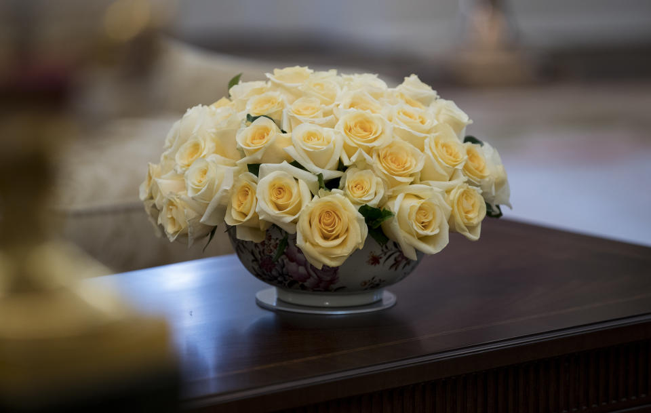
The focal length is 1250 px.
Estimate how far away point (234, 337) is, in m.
1.322
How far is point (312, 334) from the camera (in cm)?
131.9
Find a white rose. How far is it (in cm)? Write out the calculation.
Pixel: (330, 230)
Edges: (314, 266), (344, 197)
Size in pixels = √((344 - 314)² + (266 - 197)²) = 75 px
True size ≈ 7.7 cm
Distance from the camera = focal length × true size / size in pixels = 1250 × 7.7 / 75 = 128.3 cm
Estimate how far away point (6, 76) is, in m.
0.715
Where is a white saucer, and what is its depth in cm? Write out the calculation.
Pixel: (283, 306)
Edges: (255, 302), (391, 306)
Size in pixels = √((391 - 255)² + (306 - 302)²) = 136 px
True size ≈ 15.5 cm
Distance from the camera = focal length × true size / size in pixels = 1250 × 15.5 / 136 = 142.5 cm
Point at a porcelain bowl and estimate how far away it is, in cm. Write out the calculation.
Pixel: (326, 279)
Edges: (239, 259), (405, 277)
Size in pixels = √((405 - 239)² + (277 - 259)²) = 167 px
True size ≈ 18.3 cm
Distance from the camera = focal length × true size / size in pixels = 1250 × 18.3 / 167 = 137.0 cm
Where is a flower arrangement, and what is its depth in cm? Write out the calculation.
Pixel: (327, 167)
Edges: (150, 164), (503, 167)
Size in pixels = √((503 - 150)² + (167 - 164)²) = 353 px
True size ≈ 37.6 cm
Distance from the camera = focal length × true size / size in pixels = 1250 × 37.6 / 353 = 133.1 cm
